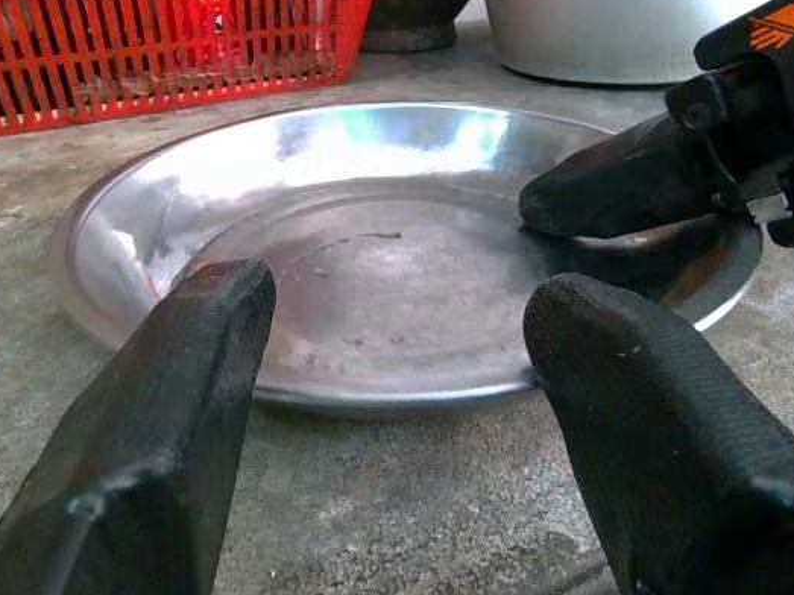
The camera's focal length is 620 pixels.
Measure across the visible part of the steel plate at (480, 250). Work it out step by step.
Actual size: about 17.9 cm
Opposite edges: (57, 272), (759, 237)
Size in pixels = sqrt((759 - 57)^2 + (272 - 237)^2) = 703 px
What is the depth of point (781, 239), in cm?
15.5
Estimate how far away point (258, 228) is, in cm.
23.3
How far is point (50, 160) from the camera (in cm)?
31.7
